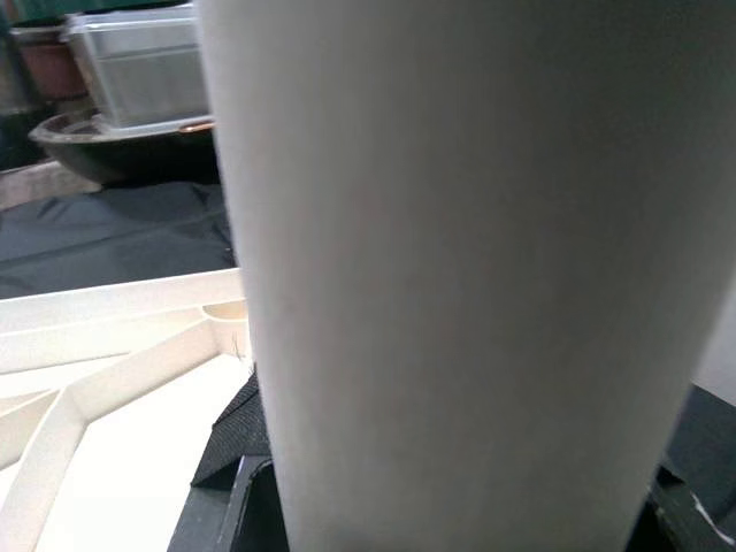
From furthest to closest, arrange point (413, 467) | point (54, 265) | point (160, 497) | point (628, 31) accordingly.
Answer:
point (54, 265), point (160, 497), point (413, 467), point (628, 31)

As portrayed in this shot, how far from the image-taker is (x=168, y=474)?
200 mm

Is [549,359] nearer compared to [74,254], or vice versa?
[549,359]

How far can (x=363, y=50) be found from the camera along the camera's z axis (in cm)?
3.5

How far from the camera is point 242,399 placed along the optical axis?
7.3 centimetres

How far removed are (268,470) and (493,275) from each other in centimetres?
4.3

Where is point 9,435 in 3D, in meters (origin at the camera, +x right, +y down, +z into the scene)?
(-0.164, 0.075, 0.210)

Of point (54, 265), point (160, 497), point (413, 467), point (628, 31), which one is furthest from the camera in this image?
point (54, 265)

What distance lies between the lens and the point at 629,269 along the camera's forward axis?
0.134 ft

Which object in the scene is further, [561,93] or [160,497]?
[160,497]

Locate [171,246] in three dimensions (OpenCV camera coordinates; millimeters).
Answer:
(-164, -21, 386)

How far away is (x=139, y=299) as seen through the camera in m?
0.292

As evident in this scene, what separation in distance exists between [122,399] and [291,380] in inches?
8.77

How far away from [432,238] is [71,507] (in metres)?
0.214

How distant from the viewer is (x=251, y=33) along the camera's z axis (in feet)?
0.126

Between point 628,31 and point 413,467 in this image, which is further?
point 413,467

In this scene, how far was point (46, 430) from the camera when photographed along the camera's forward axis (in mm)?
207

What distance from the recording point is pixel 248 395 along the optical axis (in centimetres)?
7.4

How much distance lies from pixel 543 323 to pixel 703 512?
0.146ft

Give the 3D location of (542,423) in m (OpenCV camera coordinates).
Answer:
(0.018, 0.016, 0.048)

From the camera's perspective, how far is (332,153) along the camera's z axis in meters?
0.039

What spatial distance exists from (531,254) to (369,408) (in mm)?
24

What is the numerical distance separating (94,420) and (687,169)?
262 millimetres
